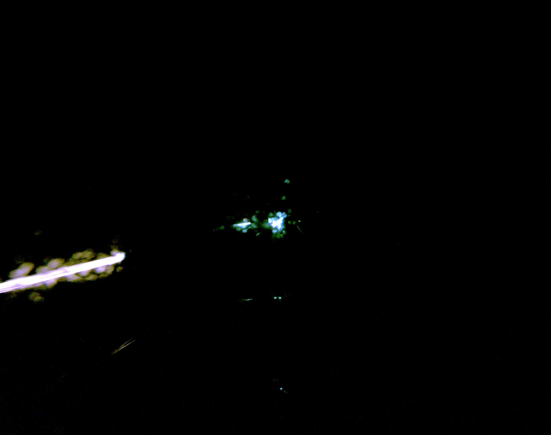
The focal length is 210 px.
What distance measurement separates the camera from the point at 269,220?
61.8 m

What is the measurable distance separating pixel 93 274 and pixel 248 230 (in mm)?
29684

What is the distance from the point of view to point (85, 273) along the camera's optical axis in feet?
13.6

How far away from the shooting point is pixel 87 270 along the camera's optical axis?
4154mm

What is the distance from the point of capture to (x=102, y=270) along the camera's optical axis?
4224 millimetres

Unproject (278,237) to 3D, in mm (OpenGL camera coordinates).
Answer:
(-62, -1574, -15643)

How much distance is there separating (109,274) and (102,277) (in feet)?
0.65

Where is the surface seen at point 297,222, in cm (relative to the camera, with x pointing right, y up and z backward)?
(391, -124, -4317)

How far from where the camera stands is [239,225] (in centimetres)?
3357

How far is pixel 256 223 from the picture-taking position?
3406 cm

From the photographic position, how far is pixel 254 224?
3401 centimetres

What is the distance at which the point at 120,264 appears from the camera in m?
4.34

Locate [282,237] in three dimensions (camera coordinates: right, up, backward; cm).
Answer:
(26, -159, -1589)

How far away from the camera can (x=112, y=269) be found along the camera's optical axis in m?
4.25
